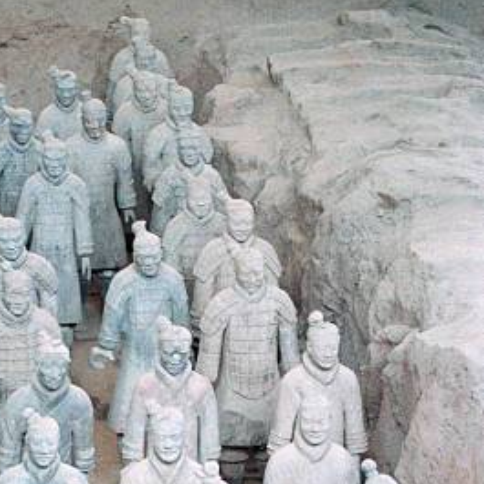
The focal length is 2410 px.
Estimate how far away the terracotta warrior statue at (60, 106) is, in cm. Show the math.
Edges: (70, 70), (57, 138)
Physical span ≈ 36.9 cm
Span in the image = √((70 − 57)² + (138 − 70)²) = 69 px
Depth = focal length × physical span ÷ span in the image = 2410 × 36.9 ÷ 69 = 1288.8 cm
